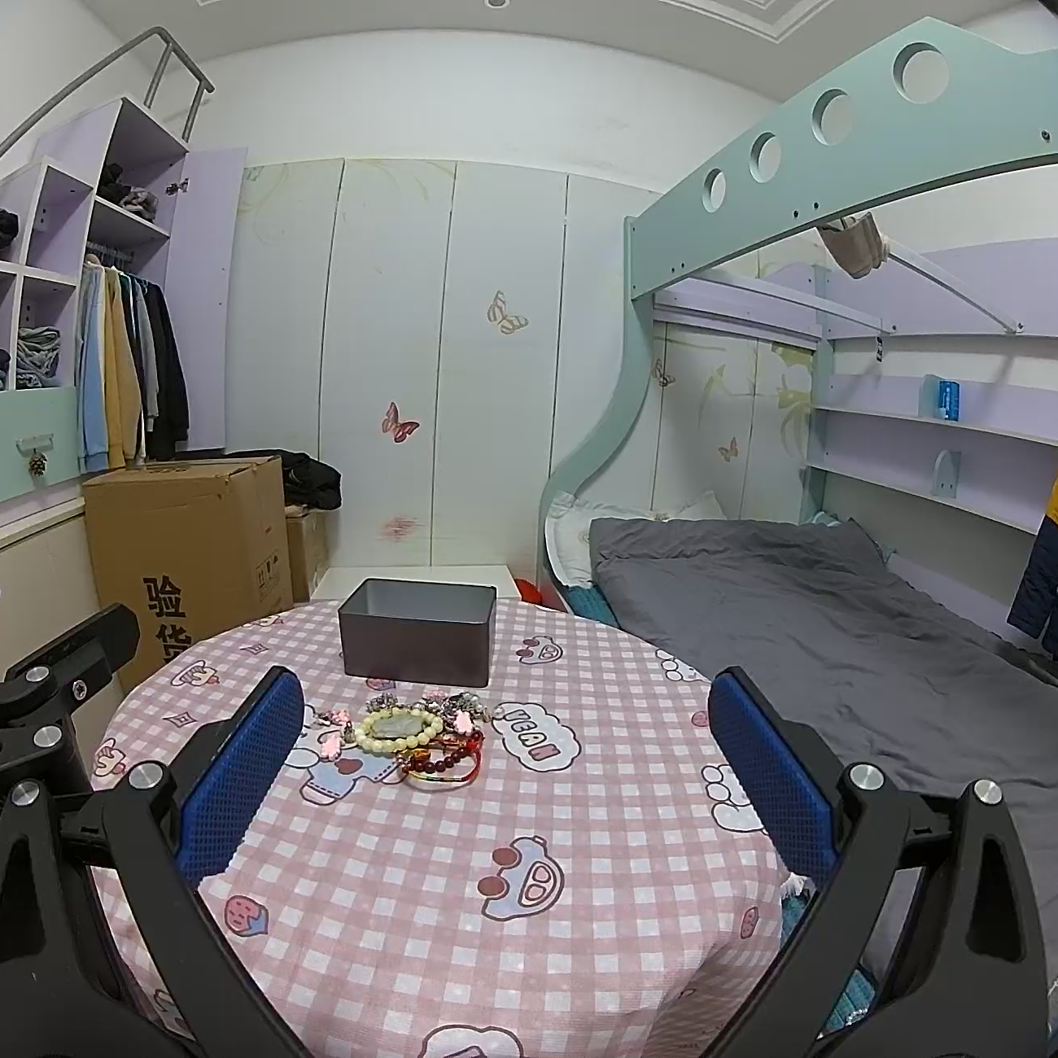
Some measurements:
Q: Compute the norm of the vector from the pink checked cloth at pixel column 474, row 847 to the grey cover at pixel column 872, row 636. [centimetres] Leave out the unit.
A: 106.7
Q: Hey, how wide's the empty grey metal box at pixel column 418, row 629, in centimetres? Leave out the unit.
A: 14.4
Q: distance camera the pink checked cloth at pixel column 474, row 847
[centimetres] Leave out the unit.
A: 26.5
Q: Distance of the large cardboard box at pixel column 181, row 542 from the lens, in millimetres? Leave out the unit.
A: 915
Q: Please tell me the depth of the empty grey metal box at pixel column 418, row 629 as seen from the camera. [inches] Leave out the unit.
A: 17.3
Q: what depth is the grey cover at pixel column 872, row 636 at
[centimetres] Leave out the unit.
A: 89.9
